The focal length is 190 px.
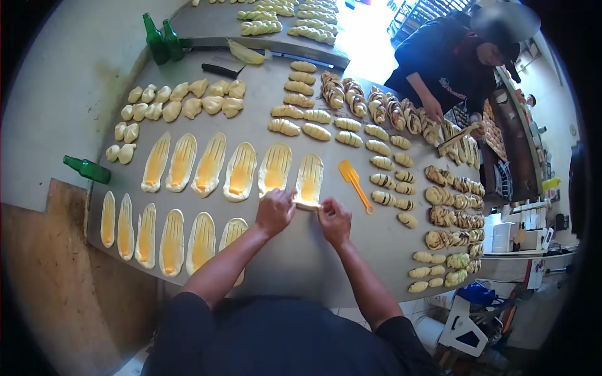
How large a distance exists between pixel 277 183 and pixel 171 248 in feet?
1.247

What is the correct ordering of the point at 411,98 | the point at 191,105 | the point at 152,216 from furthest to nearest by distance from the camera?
the point at 411,98
the point at 191,105
the point at 152,216

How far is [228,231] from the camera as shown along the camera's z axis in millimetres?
511

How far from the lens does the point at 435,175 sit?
62.4 centimetres

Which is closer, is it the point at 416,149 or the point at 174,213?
the point at 174,213

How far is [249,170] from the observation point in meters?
0.553

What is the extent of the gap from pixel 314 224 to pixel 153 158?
0.575 metres

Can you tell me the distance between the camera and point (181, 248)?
1.572ft

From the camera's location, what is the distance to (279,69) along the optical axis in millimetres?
653

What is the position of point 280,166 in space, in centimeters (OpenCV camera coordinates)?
(-2.9, -6.9, 57.2)

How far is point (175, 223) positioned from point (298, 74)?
0.657 metres

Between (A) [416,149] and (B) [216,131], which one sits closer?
(B) [216,131]

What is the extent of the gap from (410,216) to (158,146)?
2.962 feet

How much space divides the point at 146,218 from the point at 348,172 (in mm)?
663

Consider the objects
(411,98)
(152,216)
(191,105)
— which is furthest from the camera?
(411,98)

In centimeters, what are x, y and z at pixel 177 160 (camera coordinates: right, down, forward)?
(-35.3, -9.1, 52.5)

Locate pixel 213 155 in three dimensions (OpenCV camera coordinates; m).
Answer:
(-0.233, -0.102, 0.547)

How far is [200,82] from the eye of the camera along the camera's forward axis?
1.825 ft

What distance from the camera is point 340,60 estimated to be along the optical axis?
64.3 cm

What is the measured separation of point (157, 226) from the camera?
0.486 meters

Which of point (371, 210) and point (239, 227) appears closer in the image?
point (239, 227)

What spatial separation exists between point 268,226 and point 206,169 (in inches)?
10.36

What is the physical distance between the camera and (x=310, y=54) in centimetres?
67.0
